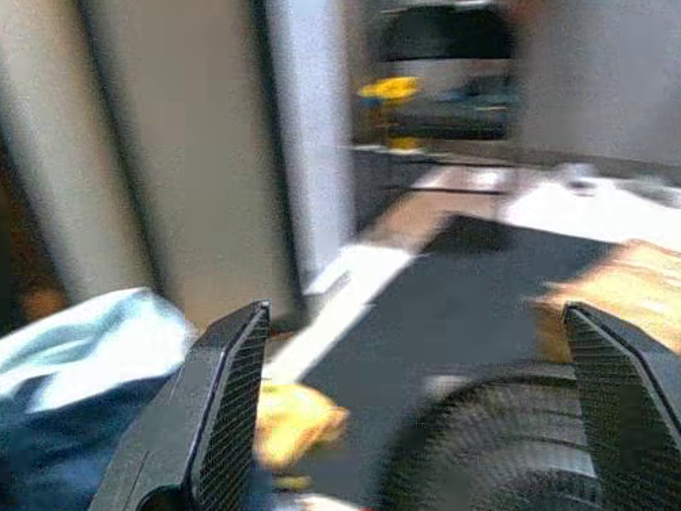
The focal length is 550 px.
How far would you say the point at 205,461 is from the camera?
0.074 meters

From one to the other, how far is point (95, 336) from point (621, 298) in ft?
3.284

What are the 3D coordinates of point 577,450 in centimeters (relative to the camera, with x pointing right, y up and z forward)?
(17.0, -14.0, 39.0)

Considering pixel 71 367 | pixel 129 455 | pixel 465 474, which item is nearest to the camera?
pixel 129 455

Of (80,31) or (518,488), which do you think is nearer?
(518,488)

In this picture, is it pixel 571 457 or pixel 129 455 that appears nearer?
pixel 129 455

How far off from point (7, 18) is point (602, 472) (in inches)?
38.73

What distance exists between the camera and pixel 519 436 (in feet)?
1.353

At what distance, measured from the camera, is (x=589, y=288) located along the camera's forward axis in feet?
3.668

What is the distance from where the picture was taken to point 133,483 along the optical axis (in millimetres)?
69

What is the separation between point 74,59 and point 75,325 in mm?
685

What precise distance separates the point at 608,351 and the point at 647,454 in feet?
0.062

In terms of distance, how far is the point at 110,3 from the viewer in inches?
36.58

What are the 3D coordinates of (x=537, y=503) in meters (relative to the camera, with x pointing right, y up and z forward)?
(0.148, -0.186, 0.408)

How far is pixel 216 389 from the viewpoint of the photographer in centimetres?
8.2

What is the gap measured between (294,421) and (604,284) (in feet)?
2.972

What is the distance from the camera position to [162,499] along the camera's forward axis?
69 millimetres

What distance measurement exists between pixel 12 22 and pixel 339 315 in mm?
916

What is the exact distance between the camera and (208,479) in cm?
7.5

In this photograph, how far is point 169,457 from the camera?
2.84 inches

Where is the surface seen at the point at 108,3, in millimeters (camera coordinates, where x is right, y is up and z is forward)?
(-388, 422, 927)

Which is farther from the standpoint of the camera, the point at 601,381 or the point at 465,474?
the point at 465,474

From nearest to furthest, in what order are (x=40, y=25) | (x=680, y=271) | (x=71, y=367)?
(x=71, y=367) < (x=40, y=25) < (x=680, y=271)
